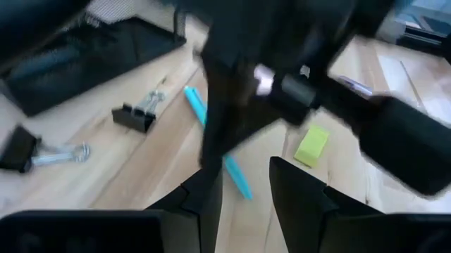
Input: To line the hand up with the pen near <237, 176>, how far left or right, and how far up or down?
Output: For the TCP to aim directly at the pen near <237, 176>, the required in-plane correction is 0.2 cm left and 4.5 cm down.
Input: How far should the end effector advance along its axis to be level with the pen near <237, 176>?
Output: The forward distance from the fingertips along the gripper's pointing direction to the pen near <237, 176> is 6.5 cm.
